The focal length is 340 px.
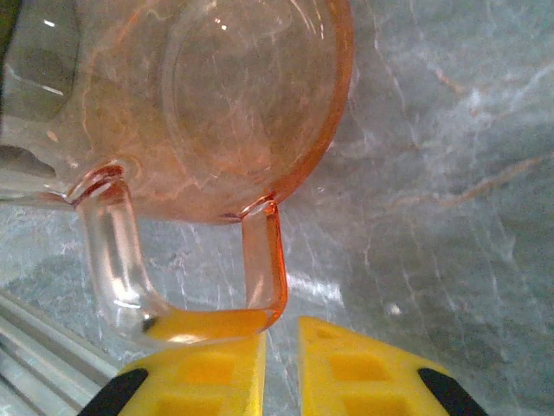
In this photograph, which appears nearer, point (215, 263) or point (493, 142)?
point (493, 142)

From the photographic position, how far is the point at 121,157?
0.169 m

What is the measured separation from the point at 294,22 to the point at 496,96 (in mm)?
68

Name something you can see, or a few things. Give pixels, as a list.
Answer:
- handle [108,251]

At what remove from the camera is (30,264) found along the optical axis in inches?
9.35

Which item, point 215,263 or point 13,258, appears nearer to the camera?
point 215,263

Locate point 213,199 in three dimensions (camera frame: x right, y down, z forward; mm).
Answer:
(-27, -2, 138)

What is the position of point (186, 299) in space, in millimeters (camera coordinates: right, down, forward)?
(-43, 43, 155)

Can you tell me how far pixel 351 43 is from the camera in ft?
0.344

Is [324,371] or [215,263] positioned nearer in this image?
[324,371]

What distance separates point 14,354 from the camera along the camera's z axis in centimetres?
26.6

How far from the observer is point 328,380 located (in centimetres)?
6.0

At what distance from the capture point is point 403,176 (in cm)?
10.0

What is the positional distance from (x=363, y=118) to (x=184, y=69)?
0.084 meters

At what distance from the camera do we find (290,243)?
12.3cm

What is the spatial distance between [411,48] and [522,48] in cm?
2.7

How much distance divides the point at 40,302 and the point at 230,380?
0.781 ft

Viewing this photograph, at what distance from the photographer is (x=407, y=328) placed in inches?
4.05
